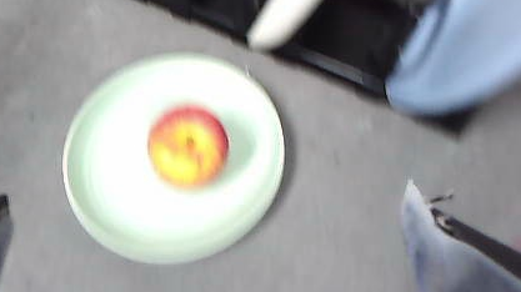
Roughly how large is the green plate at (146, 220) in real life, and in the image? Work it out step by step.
Real span ≈ 19.9 cm
Edges: (63, 158), (282, 158)
Apparent span = 282 − 63 = 219 px
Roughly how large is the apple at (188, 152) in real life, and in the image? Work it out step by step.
Real span ≈ 6.8 cm
Edges: (188, 105), (188, 186)
Apparent span = 186 − 105 = 81 px
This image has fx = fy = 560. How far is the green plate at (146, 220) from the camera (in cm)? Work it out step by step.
Distance from the camera = focal length × real span ÷ apparent span = 560 × 19.9 ÷ 219 = 50.9 cm
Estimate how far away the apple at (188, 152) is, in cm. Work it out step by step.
Distance from the camera = focal length × real span ÷ apparent span = 560 × 6.8 ÷ 81 = 47.0 cm
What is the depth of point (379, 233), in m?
0.474
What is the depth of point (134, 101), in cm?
55.2
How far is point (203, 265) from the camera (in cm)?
47.7
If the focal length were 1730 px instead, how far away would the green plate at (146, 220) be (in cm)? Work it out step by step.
Distance from the camera = focal length × real span ÷ apparent span = 1730 × 19.9 ÷ 219 = 157.2 cm
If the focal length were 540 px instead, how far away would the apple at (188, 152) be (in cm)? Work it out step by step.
Distance from the camera = focal length × real span ÷ apparent span = 540 × 6.8 ÷ 81 = 45.3 cm
